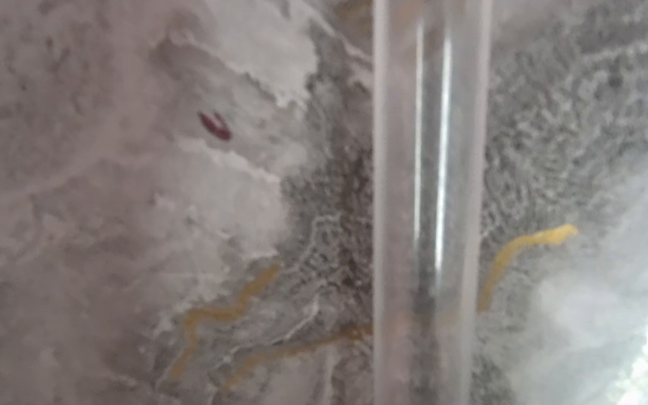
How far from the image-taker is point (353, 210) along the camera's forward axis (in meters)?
0.078

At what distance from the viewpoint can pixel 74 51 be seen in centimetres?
8.3

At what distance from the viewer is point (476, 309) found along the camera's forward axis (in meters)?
0.077

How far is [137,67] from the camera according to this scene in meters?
0.081

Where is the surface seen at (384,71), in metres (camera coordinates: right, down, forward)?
(0.009, -0.017, 0.073)

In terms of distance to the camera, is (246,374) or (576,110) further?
(246,374)

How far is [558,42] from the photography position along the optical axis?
67 mm

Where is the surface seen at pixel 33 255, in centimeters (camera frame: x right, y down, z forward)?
(-4.6, 0.9, 9.2)

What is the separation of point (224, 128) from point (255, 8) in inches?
0.64

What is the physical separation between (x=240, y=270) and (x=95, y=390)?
0.035 m

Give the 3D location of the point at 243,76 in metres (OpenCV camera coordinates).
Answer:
(-0.010, -0.016, 0.078)

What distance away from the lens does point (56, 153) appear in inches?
3.43

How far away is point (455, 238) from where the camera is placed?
0.075 metres

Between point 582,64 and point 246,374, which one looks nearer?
point 582,64

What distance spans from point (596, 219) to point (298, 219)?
0.045m

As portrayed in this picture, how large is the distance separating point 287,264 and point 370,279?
13mm

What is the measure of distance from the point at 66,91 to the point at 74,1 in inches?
0.46

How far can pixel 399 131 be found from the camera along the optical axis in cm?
7.3

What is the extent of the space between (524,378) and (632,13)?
0.054 metres

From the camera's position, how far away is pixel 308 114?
0.077 metres
